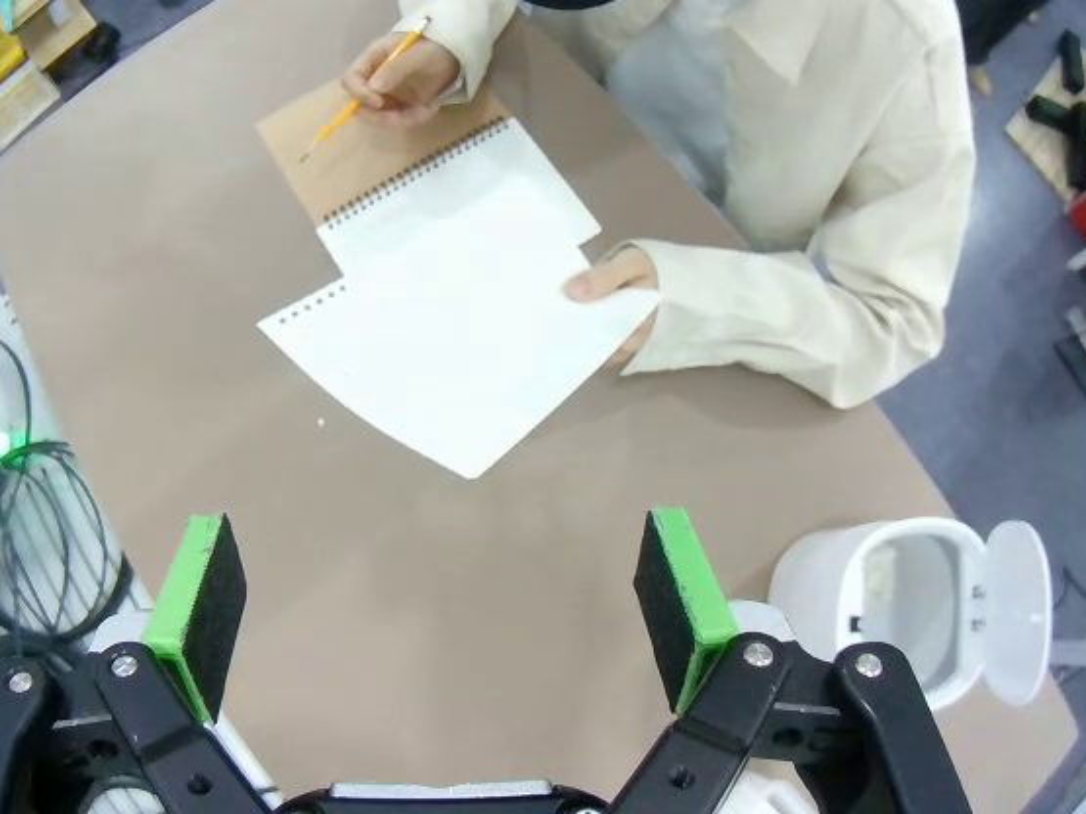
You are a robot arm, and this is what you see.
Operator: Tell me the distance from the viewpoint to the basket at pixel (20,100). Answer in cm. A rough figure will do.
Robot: 154 cm
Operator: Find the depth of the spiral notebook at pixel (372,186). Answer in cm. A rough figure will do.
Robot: 61 cm
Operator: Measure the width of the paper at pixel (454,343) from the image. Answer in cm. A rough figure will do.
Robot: 24 cm
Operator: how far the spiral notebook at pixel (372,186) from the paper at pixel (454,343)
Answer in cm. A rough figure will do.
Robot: 16 cm
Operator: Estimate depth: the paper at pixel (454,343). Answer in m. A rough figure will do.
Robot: 0.57 m
